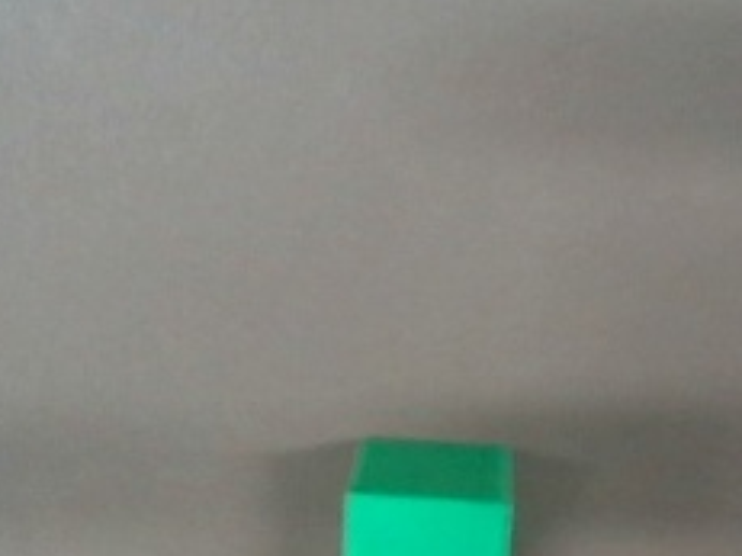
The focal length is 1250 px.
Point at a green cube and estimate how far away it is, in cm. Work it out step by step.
Pixel: (432, 502)
Opposite edges: (346, 536), (509, 547)
Size in the image = √((509 - 346)² + (547 - 536)²) = 163 px
True size ≈ 3.4 cm
Depth = focal length · true size / size in the image = 1250 · 3.4 / 163 = 26.1 cm
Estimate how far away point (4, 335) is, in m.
0.279
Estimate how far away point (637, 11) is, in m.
0.262
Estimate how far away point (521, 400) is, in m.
0.287
